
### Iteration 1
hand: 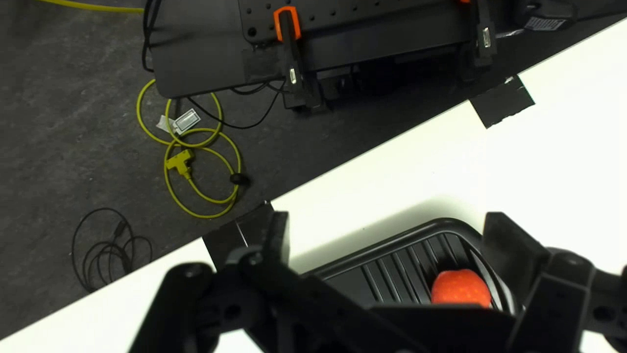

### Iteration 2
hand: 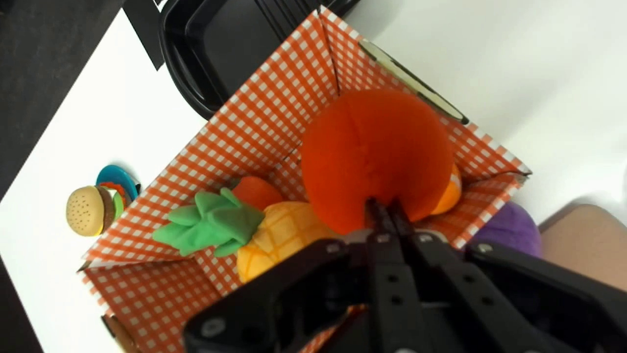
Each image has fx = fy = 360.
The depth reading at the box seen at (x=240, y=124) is 0.274 m.
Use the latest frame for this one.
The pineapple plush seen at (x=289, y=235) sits 0.238 m from the camera.
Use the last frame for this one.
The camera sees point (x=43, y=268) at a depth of 0.653 m.
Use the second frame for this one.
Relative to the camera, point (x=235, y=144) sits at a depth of 0.286 m.
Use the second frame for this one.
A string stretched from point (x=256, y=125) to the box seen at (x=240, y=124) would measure 0.015 m.
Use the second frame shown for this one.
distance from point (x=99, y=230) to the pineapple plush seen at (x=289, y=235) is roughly 0.354 m
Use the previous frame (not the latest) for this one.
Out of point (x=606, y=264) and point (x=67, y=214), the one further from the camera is point (x=67, y=214).
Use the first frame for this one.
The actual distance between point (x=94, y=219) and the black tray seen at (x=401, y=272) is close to 1.501 m.
